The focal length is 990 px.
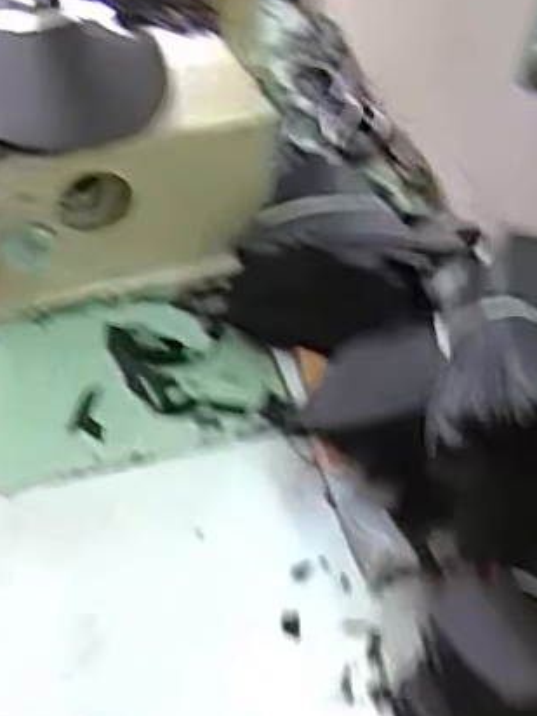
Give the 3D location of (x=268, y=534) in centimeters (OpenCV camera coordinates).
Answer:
(0.1, 11.2, 64.8)

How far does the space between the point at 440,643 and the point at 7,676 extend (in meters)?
0.24

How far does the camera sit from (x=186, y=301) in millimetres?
807

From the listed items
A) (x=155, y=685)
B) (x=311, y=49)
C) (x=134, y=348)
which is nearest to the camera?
(x=155, y=685)

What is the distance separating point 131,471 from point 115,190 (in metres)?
0.22

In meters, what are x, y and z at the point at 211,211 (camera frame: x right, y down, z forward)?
(-0.045, -0.116, 0.779)

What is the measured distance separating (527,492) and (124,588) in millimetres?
256

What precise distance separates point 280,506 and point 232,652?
0.10 metres

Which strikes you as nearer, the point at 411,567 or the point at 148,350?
the point at 411,567

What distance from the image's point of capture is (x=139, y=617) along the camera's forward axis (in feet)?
2.01

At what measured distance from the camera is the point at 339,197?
0.76 m

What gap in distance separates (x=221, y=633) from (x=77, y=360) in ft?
0.80

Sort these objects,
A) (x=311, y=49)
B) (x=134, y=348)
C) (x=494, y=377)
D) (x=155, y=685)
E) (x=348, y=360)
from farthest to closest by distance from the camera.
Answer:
(x=311, y=49) → (x=134, y=348) → (x=348, y=360) → (x=155, y=685) → (x=494, y=377)

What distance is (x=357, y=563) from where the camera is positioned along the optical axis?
0.63m

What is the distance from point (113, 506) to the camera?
0.66 m

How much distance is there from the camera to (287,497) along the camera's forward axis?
2.175 ft

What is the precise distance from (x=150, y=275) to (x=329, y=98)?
349 millimetres

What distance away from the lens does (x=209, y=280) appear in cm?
82.3

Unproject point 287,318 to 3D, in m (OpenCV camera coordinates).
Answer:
(0.015, -0.030, 0.747)

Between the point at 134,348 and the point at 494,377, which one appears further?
the point at 134,348

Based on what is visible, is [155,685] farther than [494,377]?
Yes

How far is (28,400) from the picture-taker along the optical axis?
0.73m

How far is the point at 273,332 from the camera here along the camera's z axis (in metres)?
0.76
